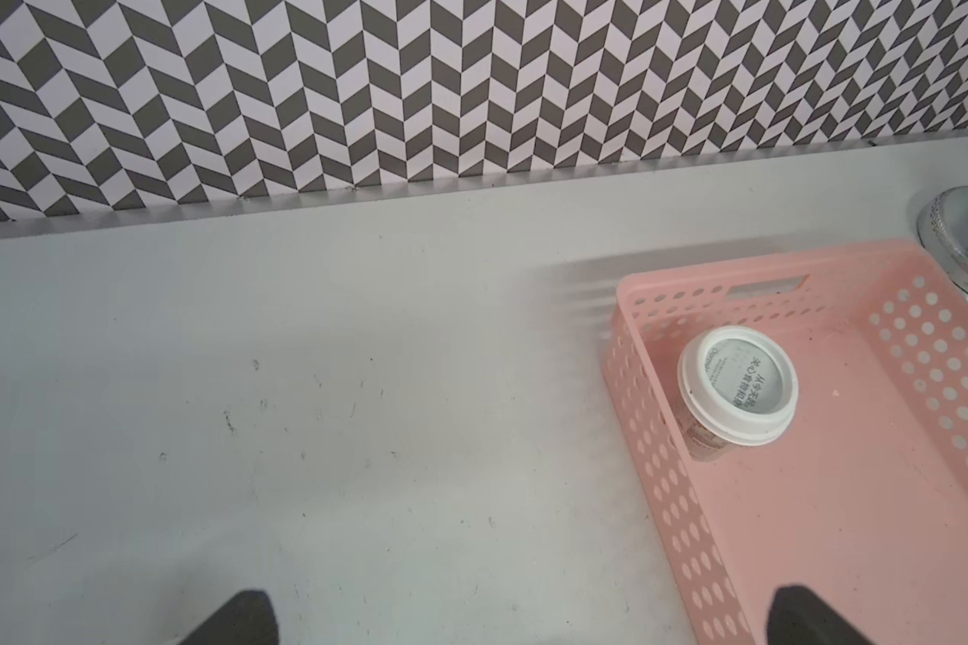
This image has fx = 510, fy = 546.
to get centred horizontally in the frame, the lid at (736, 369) needs to go left.
In this picture, the lid is positioned, with respect to the pink basket at (930, 500), to the left.
Vertical direction in the photo, the pink basket at (930, 500) to the lid: up.
